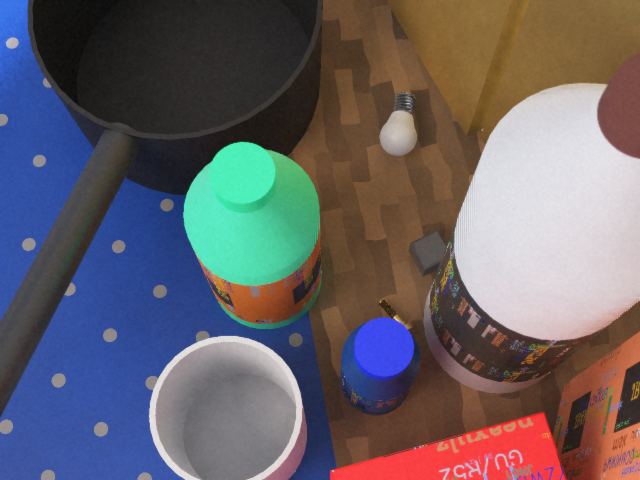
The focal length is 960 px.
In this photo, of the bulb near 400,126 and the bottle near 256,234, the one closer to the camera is the bottle.
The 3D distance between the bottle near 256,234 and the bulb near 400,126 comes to 7 inches.
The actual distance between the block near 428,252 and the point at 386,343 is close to 5 inches.
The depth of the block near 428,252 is 23 inches.
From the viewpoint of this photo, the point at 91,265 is 24 inches away.
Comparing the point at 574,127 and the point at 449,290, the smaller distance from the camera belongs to the point at 574,127.
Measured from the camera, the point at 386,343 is 19 inches away.
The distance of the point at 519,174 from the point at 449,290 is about 5 inches.
